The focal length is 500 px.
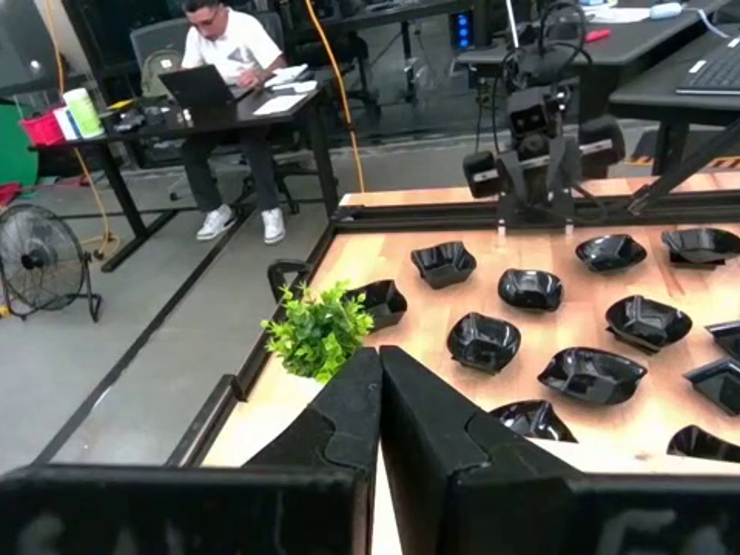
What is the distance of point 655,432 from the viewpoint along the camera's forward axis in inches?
20.43

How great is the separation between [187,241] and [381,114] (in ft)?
5.767

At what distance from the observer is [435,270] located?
76.9cm

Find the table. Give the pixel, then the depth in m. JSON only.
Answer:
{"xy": [281, 117], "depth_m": 1.918}

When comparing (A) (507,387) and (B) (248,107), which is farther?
(B) (248,107)

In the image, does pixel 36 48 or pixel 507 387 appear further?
pixel 36 48

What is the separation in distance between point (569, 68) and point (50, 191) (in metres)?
4.132

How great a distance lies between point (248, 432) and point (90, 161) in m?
3.890

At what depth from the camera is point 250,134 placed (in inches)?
89.90

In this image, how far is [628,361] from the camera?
1.838 feet

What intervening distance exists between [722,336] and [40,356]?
2300 millimetres

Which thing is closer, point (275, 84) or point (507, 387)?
point (507, 387)

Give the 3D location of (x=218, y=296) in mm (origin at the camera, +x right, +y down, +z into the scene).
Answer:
(-687, 87, 2201)

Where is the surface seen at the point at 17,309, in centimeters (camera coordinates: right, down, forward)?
(-174.6, 15.6, 232.2)

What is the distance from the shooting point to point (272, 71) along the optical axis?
95.01 inches

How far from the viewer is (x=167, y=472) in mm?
33

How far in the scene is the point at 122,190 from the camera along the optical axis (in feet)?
9.281

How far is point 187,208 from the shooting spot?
3066mm
